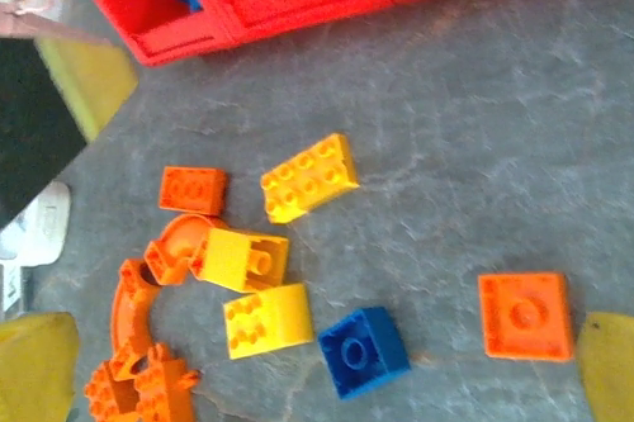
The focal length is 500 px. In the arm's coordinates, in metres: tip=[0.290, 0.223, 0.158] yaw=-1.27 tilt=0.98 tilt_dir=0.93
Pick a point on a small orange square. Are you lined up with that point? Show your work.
Small orange square: at (523, 306)
Where the gripper would land if lowered straight down: (557, 314)
Error right in the picture: about -0.014 m
Error up in the picture: about 0.002 m
Picture right, in the arm's axes = (cos(yaw), sin(yaw)) = (cos(-1.27), sin(-1.27)) = (0.296, -0.955)
Picture up, in the arm's axes = (-sin(yaw), cos(yaw)) = (0.955, 0.296)
Move = error right * picture right + error up * picture up = -0.014 * (0.296, -0.955) + 0.002 * (0.955, 0.296) = (-0.002, 0.014) m
New position = tip + move = (0.290, 0.223) + (-0.002, 0.014) = (0.288, 0.237) m
Length of the move = sqrt((-0.002)^2 + 0.014^2) = 0.014 m
Lined up (within 0.02 m)? 0.014 < 0.02, so yes
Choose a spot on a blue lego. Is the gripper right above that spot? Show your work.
Blue lego: at (363, 347)
Where the gripper would land if lowered straight down: (557, 314)
Error right in the picture: about -0.085 m
Error up in the picture: about -0.017 m
Picture right, in the arm's axes = (cos(yaw), sin(yaw)) = (cos(-1.27), sin(-1.27)) = (0.296, -0.955)
Picture up, in the arm's axes = (-sin(yaw), cos(yaw)) = (0.955, 0.296)
Move = error right * picture right + error up * picture up = -0.085 * (0.296, -0.955) + (-0.017) * (0.955, 0.296) = (-0.041, 0.076) m
New position = tip + move = (0.290, 0.223) + (-0.041, 0.076) = (0.249, 0.299) m
Length of the move = sqrt((-0.041)^2 + 0.076^2) = 0.086 m
Lined up (within 0.02 m)? 0.086 >= 0.02, so no
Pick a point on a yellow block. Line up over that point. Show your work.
Yellow block: at (269, 319)
Where the gripper would land if lowered straight down: (557, 314)
Error right in the picture: about -0.150 m
Error up in the picture: about -0.006 m
Picture right, in the arm's axes = (cos(yaw), sin(yaw)) = (cos(-1.27), sin(-1.27)) = (0.296, -0.955)
Picture up, in the arm's axes = (-sin(yaw), cos(yaw)) = (0.955, 0.296)
Move = error right * picture right + error up * picture up = -0.150 * (0.296, -0.955) + (-0.006) * (0.955, 0.296) = (-0.050, 0.141) m
New position = tip + move = (0.290, 0.223) + (-0.050, 0.141) = (0.240, 0.364) m
Length of the move = sqrt((-0.050)^2 + 0.141^2) = 0.150 m
Lined up before the move (within 0.02 m)? 0.150 >= 0.02, so no
